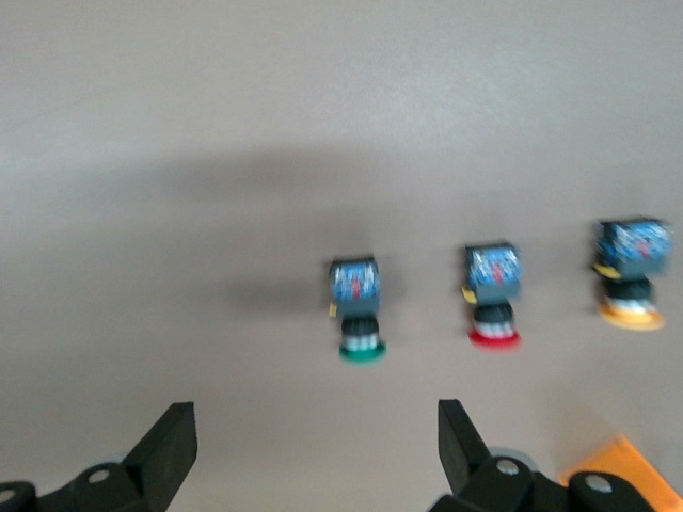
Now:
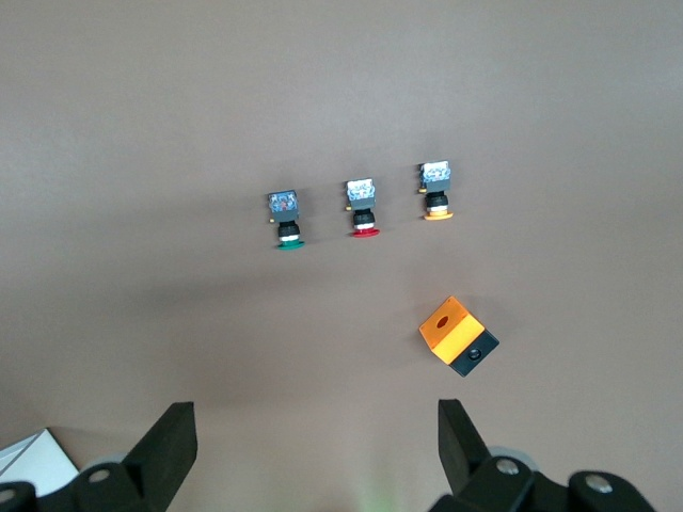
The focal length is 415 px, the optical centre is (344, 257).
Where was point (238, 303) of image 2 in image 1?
[269, 425]
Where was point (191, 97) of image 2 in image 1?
[204, 90]
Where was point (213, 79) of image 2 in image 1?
[244, 59]
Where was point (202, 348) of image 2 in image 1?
[211, 483]
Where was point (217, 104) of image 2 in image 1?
[248, 103]
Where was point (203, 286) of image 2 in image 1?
[215, 396]
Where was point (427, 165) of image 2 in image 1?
[621, 231]
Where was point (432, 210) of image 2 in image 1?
[618, 304]
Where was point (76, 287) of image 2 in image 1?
[21, 385]
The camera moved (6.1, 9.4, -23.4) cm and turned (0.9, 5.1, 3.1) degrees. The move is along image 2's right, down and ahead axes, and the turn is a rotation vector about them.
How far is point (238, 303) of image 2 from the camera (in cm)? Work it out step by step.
Match in image 1: (269, 425)
Lens distortion: small
With the camera's turn undone = (269, 425) rotated by (-0.9, -5.1, -3.1) degrees = (239, 441)
Shift in y = 441 − 303 = 138 px
Pixels from centre = 441 − 257 = 184 px
Depth = (focal length × move down − pixels from centre × move ahead) ÷ shift = (415 × 9.4 − 184 × (-23.4)) ÷ 138 = (3901 − (-4305.6)) ÷ 138 = 8206.6 ÷ 138 = 59.5 cm
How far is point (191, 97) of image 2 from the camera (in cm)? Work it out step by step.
Match in image 1: (204, 90)
Lens distortion: small
With the camera's turn undone = (204, 90) rotated by (-0.9, -5.1, -3.1) degrees = (153, 101)
Shift in x = 153 − 191 = -38 px
Pixels from centre = 153 − 344 = -191 px
Depth = (focal length × move right − pixels from centre × move ahead) ÷ shift = (415 × 6.1 − (-191) × (-23.4)) ÷ (-38) = (2531.5 − 4469.4) ÷ (-38) = -1937.9 ÷ (-38) = 51.0 cm
